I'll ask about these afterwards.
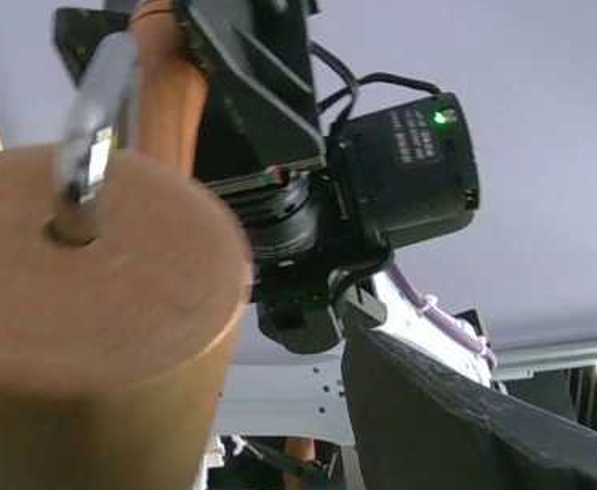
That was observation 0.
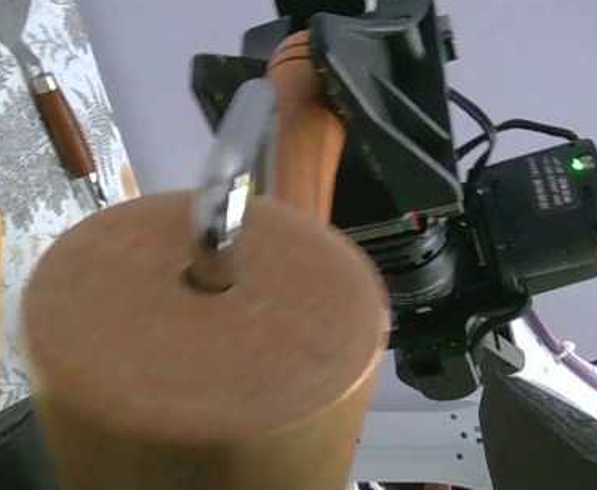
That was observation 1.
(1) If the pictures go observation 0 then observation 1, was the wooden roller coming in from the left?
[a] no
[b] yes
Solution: b
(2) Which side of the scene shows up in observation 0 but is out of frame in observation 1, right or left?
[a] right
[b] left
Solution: a
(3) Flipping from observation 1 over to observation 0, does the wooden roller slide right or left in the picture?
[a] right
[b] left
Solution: b
